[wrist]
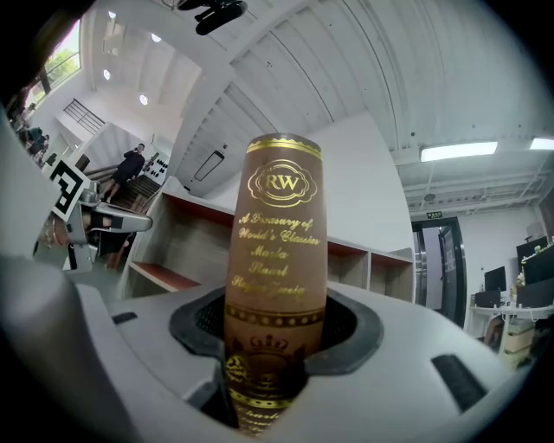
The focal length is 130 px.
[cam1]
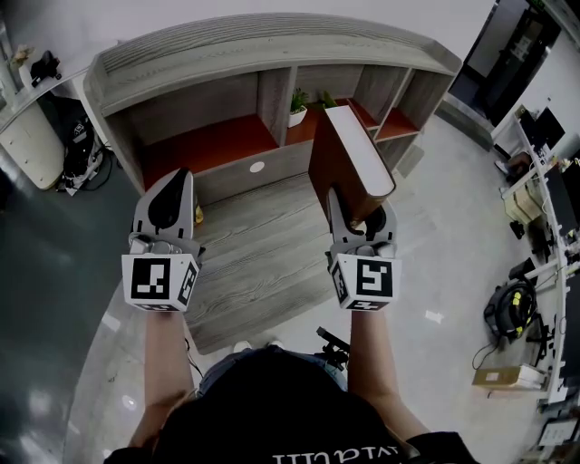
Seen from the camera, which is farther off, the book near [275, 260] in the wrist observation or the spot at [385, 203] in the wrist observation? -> The spot at [385, 203] in the wrist observation
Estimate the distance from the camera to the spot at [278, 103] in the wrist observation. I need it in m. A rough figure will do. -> 1.3 m
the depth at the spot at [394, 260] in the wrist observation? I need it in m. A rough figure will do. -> 0.4 m
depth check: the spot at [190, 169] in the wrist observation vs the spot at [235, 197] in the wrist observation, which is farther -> The spot at [190, 169] in the wrist observation
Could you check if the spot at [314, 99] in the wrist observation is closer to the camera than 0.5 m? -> No
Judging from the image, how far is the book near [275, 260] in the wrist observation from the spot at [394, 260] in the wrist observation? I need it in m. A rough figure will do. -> 0.5 m
